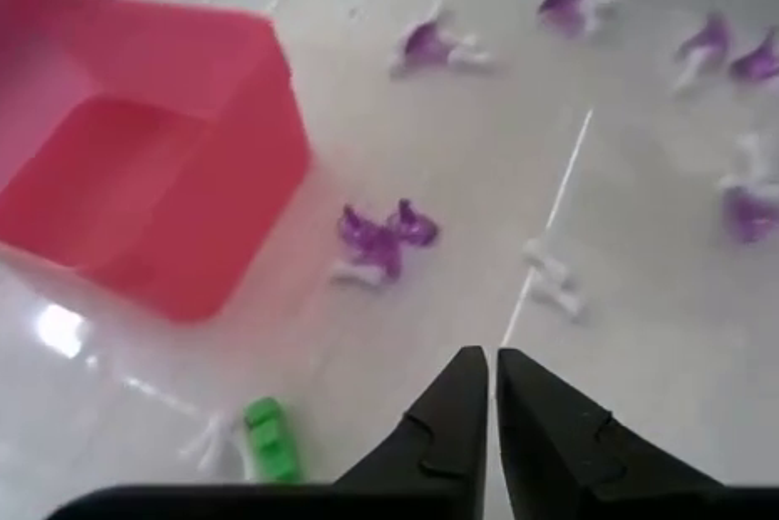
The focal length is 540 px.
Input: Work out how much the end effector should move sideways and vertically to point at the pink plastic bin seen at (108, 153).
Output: Roughly 7.6 in to the left and 0.7 in up.
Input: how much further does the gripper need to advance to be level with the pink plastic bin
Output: Approx. 8.0 in.
